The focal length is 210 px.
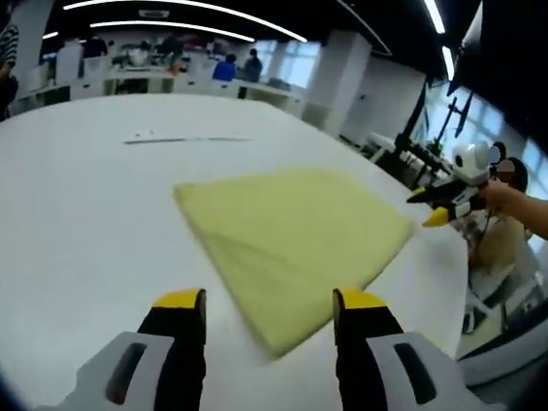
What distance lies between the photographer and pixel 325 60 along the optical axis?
3.671m

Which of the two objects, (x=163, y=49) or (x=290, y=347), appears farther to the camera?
(x=163, y=49)

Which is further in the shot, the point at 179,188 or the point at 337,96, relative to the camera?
the point at 337,96

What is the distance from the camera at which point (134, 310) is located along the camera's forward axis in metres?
0.110

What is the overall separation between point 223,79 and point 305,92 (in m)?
2.686

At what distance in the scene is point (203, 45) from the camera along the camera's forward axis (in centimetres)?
416.8

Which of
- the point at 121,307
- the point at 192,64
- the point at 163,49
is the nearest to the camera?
the point at 121,307

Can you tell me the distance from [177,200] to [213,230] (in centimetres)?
6.6

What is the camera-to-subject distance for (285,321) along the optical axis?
14.3 cm

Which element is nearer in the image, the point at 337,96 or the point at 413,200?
the point at 413,200

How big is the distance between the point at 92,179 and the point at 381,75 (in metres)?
5.369

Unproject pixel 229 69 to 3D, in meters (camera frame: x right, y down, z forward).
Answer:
(-0.556, -1.730, 2.157)

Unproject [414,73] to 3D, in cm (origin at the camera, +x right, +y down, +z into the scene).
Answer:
(316.0, -292.8, 305.2)

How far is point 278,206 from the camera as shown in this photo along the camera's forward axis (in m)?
0.271

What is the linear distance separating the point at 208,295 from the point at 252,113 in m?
0.722

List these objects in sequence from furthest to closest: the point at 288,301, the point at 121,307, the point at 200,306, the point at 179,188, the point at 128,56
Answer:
1. the point at 128,56
2. the point at 179,188
3. the point at 288,301
4. the point at 121,307
5. the point at 200,306

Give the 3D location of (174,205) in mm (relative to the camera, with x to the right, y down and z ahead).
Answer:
(-115, 0, 217)

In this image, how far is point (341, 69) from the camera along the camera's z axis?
341.9 centimetres

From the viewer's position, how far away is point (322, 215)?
0.937ft

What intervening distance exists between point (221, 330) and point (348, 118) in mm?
5253

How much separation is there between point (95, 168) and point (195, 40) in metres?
6.129

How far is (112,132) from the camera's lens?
1.052ft

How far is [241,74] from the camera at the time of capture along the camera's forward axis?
3.879m
